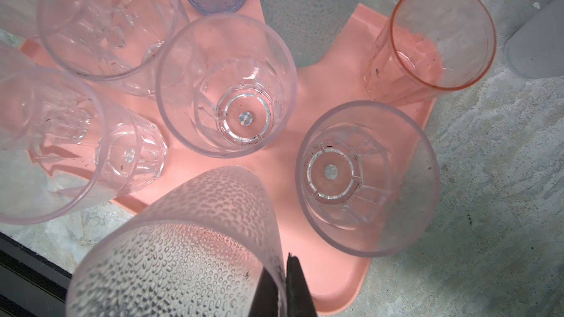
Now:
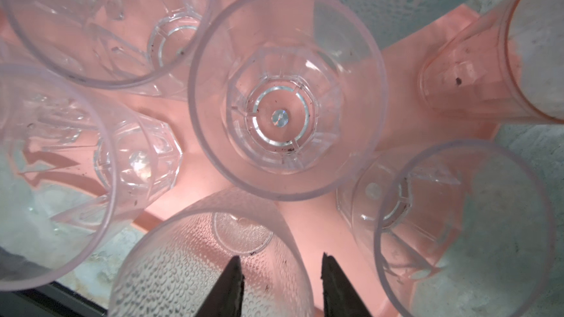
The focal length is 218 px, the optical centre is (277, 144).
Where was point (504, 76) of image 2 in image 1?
[395, 60]
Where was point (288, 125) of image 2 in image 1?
[253, 124]
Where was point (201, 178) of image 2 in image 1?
[182, 167]
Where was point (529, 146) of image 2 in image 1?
[464, 128]
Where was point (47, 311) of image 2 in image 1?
[48, 290]
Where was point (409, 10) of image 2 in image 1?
[309, 16]
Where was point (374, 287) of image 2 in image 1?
[337, 260]
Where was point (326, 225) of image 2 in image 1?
[290, 204]
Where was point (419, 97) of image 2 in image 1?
[362, 92]
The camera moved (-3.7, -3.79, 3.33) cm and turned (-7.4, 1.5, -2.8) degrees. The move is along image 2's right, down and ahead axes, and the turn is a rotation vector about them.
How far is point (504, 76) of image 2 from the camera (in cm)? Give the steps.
Match in image 1: (395, 60)
Lens distortion: small
Corrected for the turn = (395, 60) rotated by (7.4, -1.5, 2.8) degrees = (399, 33)
Parallax in x = 399 − 504 = -105 px
Pixels from centre = 399 − 277 = 122 px
Depth = (focal length × move right − pixels from centre × move ahead) / parallax = (218 × (-3.7) − 122 × 3.33) / (-105) = (-806.6 − 406.26) / (-105) = -1212.86 / (-105) = 11.6 cm
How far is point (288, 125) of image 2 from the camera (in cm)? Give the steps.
Match in image 1: (253, 124)
Lens distortion: small
Corrected for the turn = (253, 124) rotated by (7.4, -1.5, 2.8) degrees = (248, 94)
Parallax in x = 248 − 288 = -40 px
Pixels from centre = 248 − 277 = -29 px
Depth = (focal length × move right − pixels from centre × move ahead) / parallax = (218 × (-3.7) − (-29) × 3.33) / (-40) = (-806.6 − (-96.57)) / (-40) = -710.03 / (-40) = 17.8 cm
